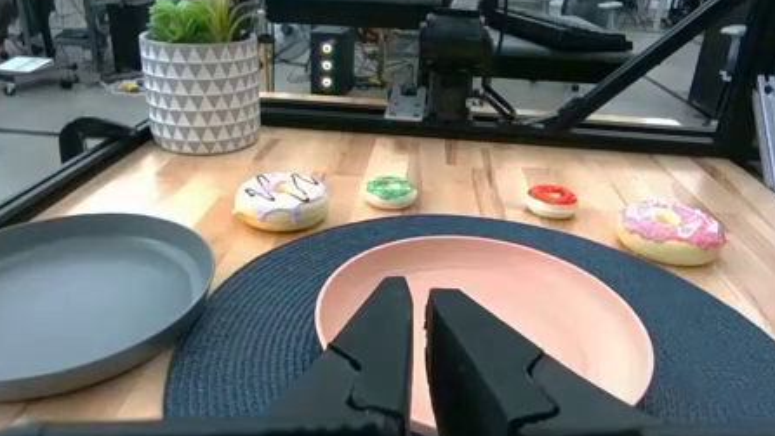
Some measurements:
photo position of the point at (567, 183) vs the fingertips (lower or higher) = higher
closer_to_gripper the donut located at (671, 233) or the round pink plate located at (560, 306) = the round pink plate
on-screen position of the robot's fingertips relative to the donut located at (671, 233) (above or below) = below
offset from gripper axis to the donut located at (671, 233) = right: 24.4 cm and down: 12.9 cm
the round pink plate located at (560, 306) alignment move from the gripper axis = right: 11.7 cm and down: 14.0 cm
